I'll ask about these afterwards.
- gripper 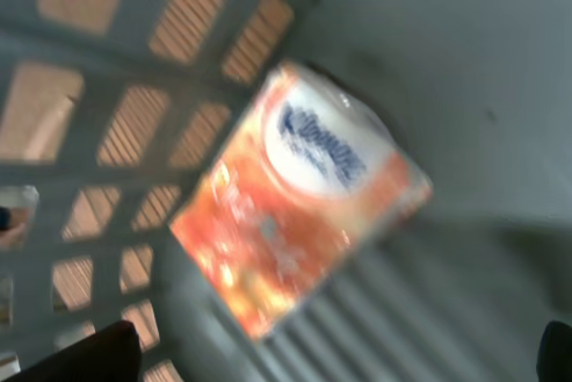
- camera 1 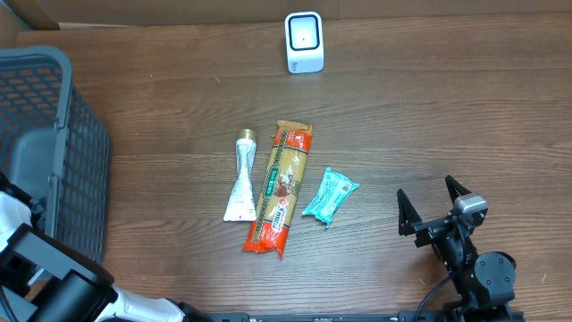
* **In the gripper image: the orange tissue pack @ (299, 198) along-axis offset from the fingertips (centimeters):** 3.0
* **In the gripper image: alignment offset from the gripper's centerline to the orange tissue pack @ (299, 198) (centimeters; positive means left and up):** (0.9, 2.7)
